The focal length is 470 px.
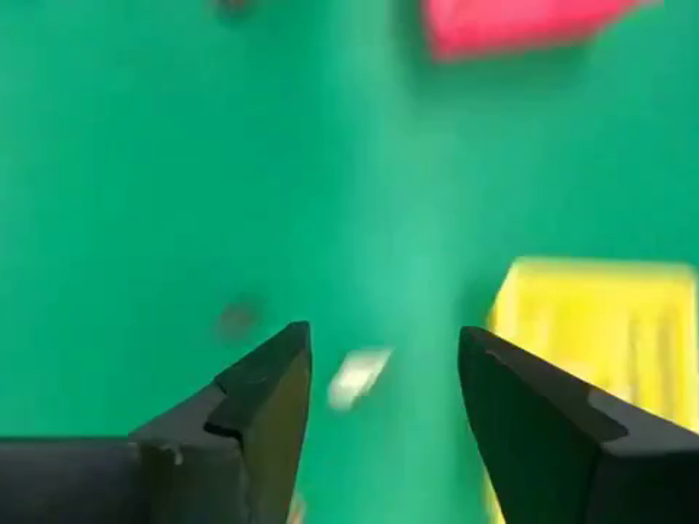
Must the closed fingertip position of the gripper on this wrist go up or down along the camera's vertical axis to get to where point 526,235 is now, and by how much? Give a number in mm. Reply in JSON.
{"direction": "up", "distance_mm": 38}

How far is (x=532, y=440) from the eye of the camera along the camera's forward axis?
0.237ft

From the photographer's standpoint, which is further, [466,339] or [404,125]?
[404,125]

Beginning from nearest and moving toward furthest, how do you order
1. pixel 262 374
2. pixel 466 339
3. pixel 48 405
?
pixel 262 374
pixel 466 339
pixel 48 405

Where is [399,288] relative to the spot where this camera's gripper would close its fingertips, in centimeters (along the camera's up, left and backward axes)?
(0.1, -2.5, -21.6)

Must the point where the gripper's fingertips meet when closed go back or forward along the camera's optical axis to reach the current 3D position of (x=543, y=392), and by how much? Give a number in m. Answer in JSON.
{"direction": "back", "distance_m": 0.038}

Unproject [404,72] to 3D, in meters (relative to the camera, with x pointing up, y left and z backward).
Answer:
(0.139, -0.040, -0.347)

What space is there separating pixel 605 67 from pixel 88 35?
383 mm

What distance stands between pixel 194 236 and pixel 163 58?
0.14 m

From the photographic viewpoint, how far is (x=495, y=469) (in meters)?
0.09

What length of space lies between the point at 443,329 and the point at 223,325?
0.15 metres

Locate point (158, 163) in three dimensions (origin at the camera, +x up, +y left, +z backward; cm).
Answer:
(6.9, 13.5, -33.2)

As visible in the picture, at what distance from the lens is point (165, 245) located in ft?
1.06

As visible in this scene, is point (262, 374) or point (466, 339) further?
point (466, 339)

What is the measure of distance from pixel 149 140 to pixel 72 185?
62 mm

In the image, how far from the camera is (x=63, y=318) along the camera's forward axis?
0.31 metres

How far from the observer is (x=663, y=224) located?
338 millimetres

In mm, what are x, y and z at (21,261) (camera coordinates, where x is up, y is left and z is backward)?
(1, 225, -319)

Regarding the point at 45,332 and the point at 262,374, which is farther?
the point at 45,332

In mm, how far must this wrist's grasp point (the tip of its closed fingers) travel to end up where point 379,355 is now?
213

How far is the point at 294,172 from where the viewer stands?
33.5 cm

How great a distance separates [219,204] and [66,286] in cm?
11.7

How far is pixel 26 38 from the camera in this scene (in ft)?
1.12

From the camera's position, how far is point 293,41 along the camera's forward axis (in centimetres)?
34.7

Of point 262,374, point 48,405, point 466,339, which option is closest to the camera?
point 262,374

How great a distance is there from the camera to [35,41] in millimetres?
341

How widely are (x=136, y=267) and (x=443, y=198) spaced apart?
21.8 cm
